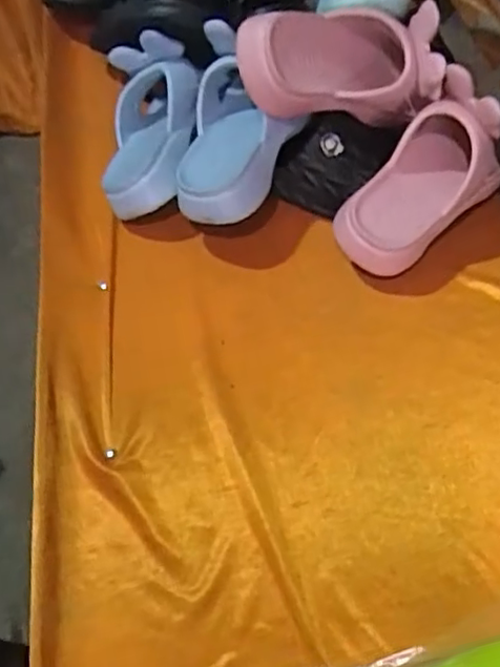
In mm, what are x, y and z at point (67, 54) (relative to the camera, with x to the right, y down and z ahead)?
(-253, -388, 915)

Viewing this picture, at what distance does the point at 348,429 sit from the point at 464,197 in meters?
0.267

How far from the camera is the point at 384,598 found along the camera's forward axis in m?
0.484

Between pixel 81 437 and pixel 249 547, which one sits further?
pixel 81 437

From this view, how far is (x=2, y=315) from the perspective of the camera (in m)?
1.541

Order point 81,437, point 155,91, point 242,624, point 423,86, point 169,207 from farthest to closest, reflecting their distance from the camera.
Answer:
point 155,91
point 169,207
point 423,86
point 81,437
point 242,624

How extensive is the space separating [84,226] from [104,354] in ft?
0.514

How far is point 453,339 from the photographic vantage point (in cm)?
61.7

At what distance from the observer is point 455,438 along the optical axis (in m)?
0.552

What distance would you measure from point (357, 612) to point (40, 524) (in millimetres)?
257

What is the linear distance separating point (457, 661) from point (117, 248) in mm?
509

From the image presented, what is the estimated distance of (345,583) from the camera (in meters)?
0.492

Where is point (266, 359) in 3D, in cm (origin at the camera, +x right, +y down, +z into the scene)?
(1.6, 2.5, 60.7)

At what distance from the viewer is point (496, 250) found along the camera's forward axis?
26.69 inches

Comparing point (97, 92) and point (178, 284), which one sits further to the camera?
point (97, 92)

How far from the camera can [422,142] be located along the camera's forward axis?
67.5 centimetres

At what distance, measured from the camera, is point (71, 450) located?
1.800ft

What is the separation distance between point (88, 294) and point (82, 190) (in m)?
0.138

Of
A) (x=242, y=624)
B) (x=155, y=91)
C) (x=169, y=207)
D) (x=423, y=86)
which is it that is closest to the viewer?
(x=242, y=624)

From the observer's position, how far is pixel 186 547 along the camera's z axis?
1.668 ft

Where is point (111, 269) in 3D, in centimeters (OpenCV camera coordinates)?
(-14.6, -6.8, 68.8)

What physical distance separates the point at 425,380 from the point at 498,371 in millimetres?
70
